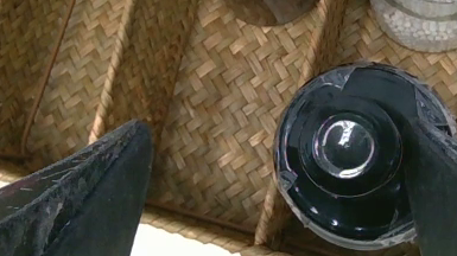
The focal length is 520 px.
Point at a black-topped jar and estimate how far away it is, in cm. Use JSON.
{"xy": [354, 109], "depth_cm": 13.3}
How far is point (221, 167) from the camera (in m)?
0.276
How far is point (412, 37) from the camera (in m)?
0.247
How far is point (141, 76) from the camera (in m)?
0.258
